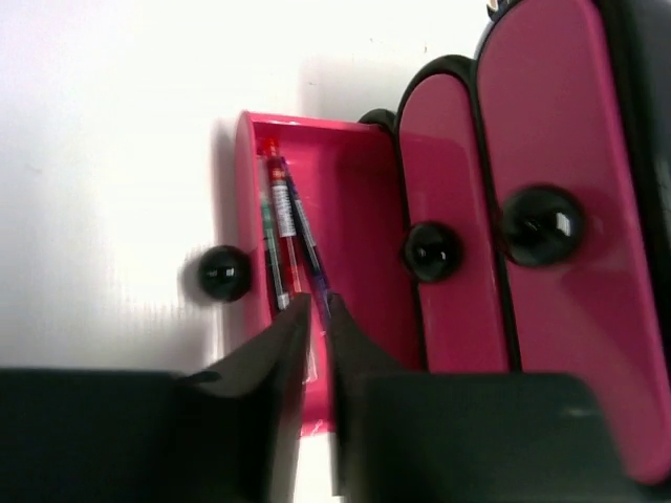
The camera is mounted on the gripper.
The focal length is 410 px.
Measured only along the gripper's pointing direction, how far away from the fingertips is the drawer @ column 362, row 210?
I'd say 12.1 cm.

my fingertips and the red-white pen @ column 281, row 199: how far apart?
10.5 cm.

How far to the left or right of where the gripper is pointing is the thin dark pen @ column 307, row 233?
It comes to 1.2 cm left.

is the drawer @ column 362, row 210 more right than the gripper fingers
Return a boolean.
True

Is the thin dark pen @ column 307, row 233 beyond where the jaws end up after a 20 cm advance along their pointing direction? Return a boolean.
False

